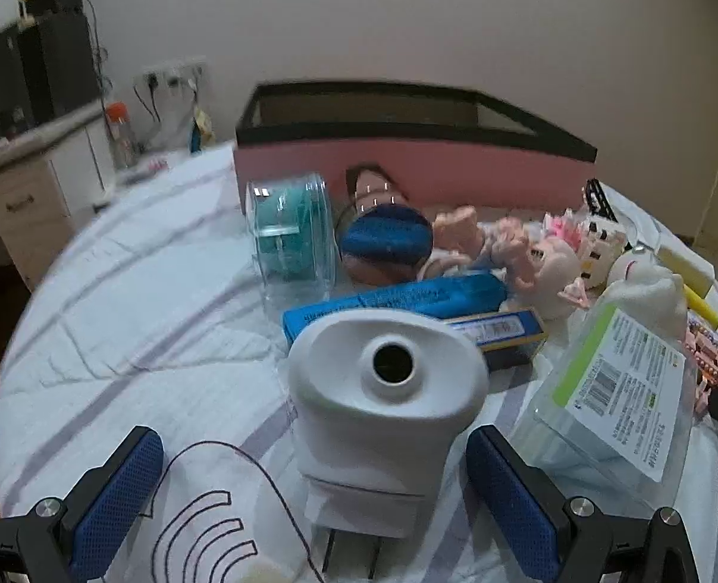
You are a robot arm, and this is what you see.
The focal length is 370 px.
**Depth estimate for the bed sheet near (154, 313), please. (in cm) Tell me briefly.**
The distance between the lens and the bed sheet near (154, 313) is 14.4 cm.

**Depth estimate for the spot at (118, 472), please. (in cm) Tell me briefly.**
The distance between the lens and the spot at (118, 472) is 6.9 cm.

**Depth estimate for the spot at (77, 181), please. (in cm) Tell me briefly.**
The distance between the lens and the spot at (77, 181) is 79.0 cm.

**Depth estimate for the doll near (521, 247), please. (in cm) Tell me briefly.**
The distance between the lens and the doll near (521, 247) is 14.8 cm.

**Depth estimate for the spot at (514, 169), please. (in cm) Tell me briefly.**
The distance between the lens and the spot at (514, 169) is 23.9 cm.

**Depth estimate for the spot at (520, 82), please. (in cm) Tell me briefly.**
The distance between the lens and the spot at (520, 82) is 128.7 cm.

